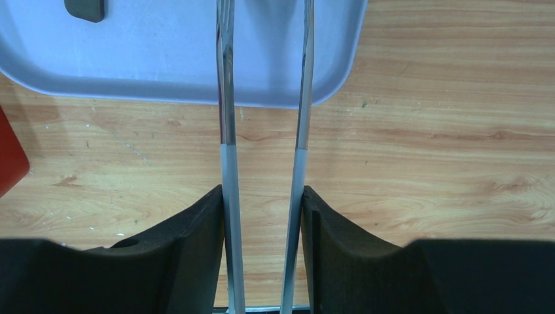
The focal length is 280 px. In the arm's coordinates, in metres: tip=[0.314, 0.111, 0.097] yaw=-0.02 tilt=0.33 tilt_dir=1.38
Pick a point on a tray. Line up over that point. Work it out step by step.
Tray: pixel (139, 55)
Where the gripper would land: (261, 128)
Error right in the image: about -0.076 m
Error up in the image: about 0.056 m
Image right, in the arm's axes = (cos(yaw), sin(yaw)) = (cos(-0.02), sin(-0.02)) = (1.000, -0.020)
Image up, in the arm's axes = (-sin(yaw), cos(yaw)) = (0.020, 1.000)
Move = error right * image right + error up * image up = -0.076 * (1.000, -0.020) + 0.056 * (0.020, 1.000) = (-0.075, 0.058) m
Target = tip + move = (0.314, 0.111) + (-0.075, 0.058) = (0.239, 0.169) m
Distance to move = sqrt((-0.075)^2 + 0.058^2) = 0.095 m
Lined up before moving (within 0.02 m)? 0.095 >= 0.02, so no
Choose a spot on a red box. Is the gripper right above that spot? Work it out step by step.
Red box: pixel (14, 163)
Where the gripper would land: (261, 128)
Error right in the image: about -0.185 m
Error up in the image: about -0.018 m
Image right, in the arm's axes = (cos(yaw), sin(yaw)) = (cos(-0.02), sin(-0.02)) = (1.000, -0.020)
Image up, in the arm's axes = (-sin(yaw), cos(yaw)) = (0.020, 1.000)
Move = error right * image right + error up * image up = -0.185 * (1.000, -0.020) + (-0.018) * (0.020, 1.000) = (-0.185, -0.014) m
Target = tip + move = (0.314, 0.111) + (-0.185, -0.014) = (0.129, 0.097) m
Distance to move = sqrt((-0.185)^2 + (-0.014)^2) = 0.186 m
Lined up (within 0.02 m)? 0.186 >= 0.02, so no
